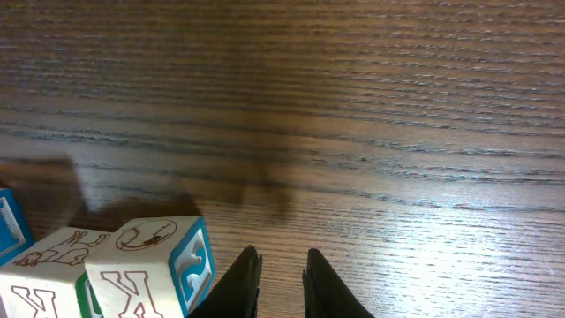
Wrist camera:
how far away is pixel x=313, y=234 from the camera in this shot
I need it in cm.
11.2cm
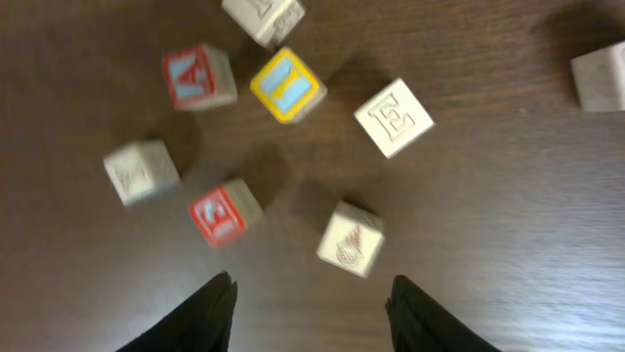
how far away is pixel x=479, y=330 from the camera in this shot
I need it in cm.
20.8cm
